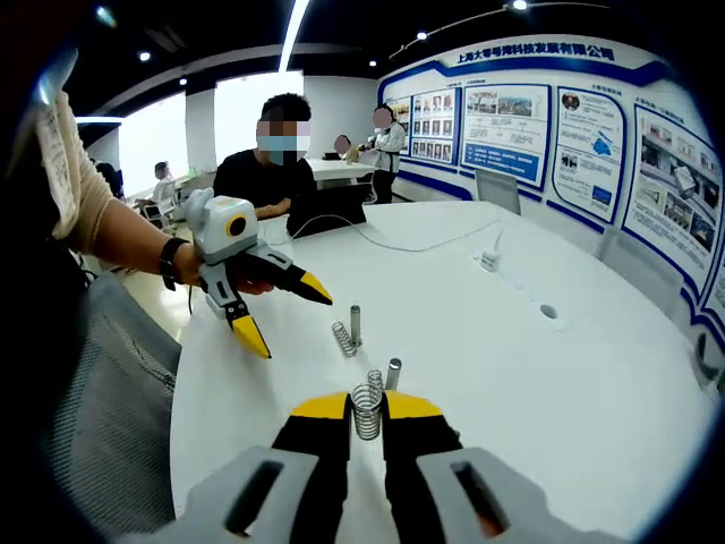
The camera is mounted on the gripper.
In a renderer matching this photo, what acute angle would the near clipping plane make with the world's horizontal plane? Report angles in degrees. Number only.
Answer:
60
